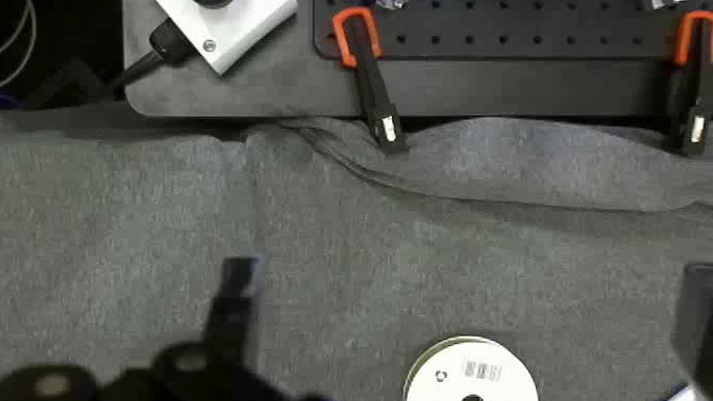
Checking: how far is the spot at pixel 360,48 from my camera right now in cm? -> 55.2 cm.
What's the camera's distance to the spot at pixel 143,121 in cm? -> 59.6 cm.
Please compare the spot at pixel 689,297 and the spot at pixel 657,146 and say which is nearer to the camera. -> The spot at pixel 689,297.
Compute the depth of the spot at pixel 665,375 in camera coordinates. (Unit: cm) -> 62.0 cm.
Compute the depth of the spot at pixel 129,132 in camera coordinates. (Unit: cm) -> 58.2 cm.
